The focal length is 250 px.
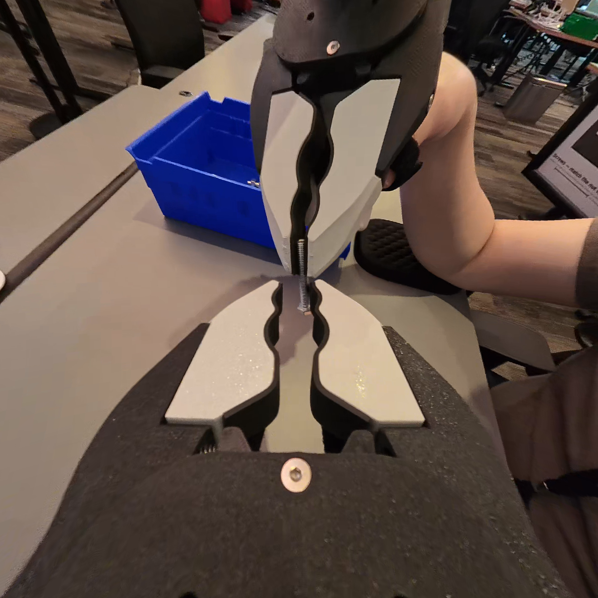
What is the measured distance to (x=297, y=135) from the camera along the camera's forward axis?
12.5 cm

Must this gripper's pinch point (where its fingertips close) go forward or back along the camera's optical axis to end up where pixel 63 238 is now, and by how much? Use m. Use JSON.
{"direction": "forward", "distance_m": 0.190}

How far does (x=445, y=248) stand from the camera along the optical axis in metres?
0.320

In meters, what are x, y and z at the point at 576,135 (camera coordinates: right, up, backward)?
(0.595, 0.351, -0.537)

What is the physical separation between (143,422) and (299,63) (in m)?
0.161

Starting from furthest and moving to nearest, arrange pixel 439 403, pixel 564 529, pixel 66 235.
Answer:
1. pixel 66 235
2. pixel 564 529
3. pixel 439 403

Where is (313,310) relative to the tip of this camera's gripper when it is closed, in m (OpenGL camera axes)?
(0.008, -0.014, 0.026)

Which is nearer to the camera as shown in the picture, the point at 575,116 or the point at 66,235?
the point at 66,235

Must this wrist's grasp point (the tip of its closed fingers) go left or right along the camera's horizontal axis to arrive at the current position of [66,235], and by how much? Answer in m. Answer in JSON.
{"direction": "left", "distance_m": 0.312}

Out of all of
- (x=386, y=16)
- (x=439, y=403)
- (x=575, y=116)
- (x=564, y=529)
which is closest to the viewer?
(x=439, y=403)

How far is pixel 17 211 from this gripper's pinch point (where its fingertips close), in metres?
0.448

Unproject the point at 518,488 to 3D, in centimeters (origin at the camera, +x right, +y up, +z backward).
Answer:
(26.0, -22.5, -29.7)

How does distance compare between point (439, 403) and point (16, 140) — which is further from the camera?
point (16, 140)

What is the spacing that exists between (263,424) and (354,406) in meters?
0.028

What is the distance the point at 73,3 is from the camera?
287.8cm

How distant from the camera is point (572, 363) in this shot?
31.9cm

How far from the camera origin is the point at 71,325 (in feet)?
0.896

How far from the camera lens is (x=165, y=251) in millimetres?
348

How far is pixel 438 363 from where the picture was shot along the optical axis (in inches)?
12.83

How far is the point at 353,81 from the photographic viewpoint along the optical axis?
0.123 meters

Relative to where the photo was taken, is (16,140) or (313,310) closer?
(313,310)

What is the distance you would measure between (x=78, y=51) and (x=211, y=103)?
3.207m

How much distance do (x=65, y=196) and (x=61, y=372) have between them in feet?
0.915

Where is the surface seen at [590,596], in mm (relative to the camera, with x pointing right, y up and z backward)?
(277, -282, -238)

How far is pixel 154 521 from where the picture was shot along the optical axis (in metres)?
0.043

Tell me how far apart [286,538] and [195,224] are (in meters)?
0.401

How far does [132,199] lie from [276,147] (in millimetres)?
370
